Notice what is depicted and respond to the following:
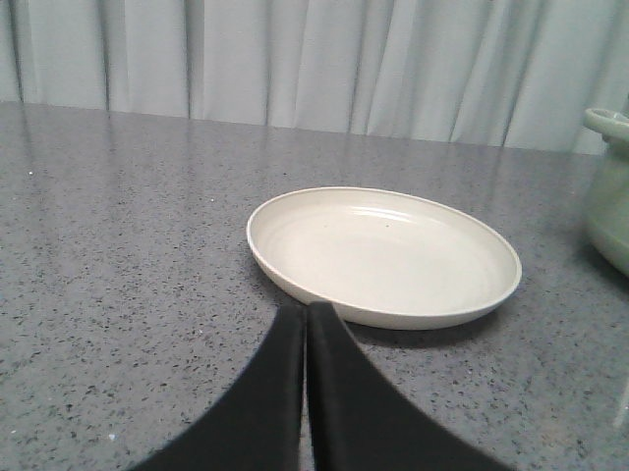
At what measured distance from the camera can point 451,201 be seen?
525 millimetres

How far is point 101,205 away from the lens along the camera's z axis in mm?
439

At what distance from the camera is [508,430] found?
9.49 inches

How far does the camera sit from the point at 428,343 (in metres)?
0.296

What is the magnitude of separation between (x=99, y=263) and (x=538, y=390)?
0.292 m

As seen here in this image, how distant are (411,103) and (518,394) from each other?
1.839ft

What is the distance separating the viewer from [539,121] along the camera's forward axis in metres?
0.752

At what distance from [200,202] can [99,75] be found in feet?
1.310

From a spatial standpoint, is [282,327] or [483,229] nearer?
[282,327]

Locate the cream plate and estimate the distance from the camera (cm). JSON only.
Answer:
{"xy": [384, 252], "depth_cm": 38.4}

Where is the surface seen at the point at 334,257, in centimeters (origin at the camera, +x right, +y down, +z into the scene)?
(2.4, 3.2, 37.0)

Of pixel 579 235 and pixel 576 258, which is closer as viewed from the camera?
pixel 576 258

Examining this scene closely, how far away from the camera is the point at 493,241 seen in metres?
0.378

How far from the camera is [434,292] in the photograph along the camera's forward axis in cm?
33.8

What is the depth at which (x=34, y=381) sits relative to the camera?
0.244 metres

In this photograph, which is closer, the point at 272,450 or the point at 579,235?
the point at 272,450

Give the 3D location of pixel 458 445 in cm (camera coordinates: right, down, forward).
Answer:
(2.0, 3.0, 6.3)

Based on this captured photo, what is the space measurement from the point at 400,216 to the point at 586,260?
16.0 cm
